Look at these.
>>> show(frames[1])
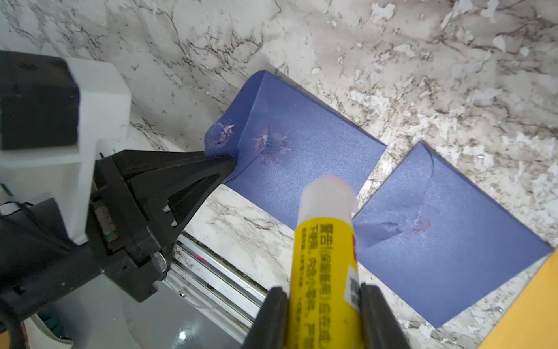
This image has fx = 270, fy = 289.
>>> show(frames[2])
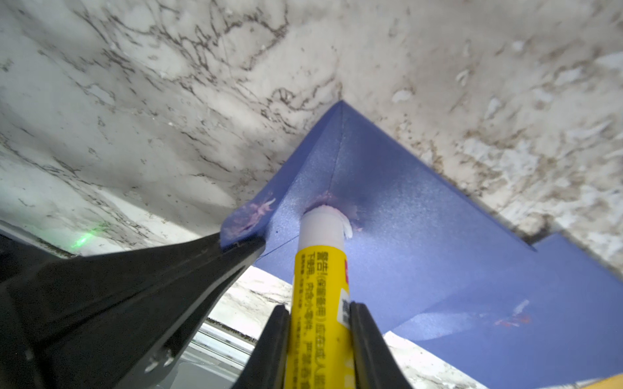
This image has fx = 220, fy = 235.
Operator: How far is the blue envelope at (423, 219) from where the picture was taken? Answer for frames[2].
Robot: 10.7 cm
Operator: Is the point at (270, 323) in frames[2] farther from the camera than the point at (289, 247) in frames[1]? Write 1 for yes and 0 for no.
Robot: 0
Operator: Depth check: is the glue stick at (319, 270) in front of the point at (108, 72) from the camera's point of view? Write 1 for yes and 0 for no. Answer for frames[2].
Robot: 1
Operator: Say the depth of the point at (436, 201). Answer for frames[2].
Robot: 10.2 cm
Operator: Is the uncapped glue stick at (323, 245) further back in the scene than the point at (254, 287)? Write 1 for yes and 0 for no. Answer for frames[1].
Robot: 0
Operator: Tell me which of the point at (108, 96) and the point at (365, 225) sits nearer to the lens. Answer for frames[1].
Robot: the point at (108, 96)
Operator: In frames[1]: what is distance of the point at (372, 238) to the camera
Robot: 21.6 cm
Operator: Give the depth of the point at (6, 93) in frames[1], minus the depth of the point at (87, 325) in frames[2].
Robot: 4.1 cm
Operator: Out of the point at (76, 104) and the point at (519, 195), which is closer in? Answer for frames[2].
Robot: the point at (519, 195)
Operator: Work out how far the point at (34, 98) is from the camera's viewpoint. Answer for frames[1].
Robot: 11.5 cm
